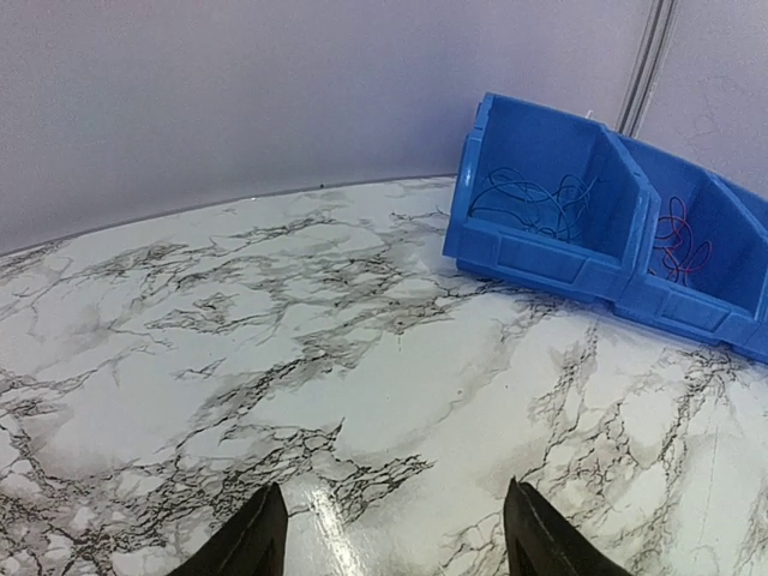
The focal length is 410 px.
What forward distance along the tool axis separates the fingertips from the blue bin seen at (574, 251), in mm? 215mm
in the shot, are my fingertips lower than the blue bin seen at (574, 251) yes
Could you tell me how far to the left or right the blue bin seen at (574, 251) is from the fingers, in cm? 13.8cm right
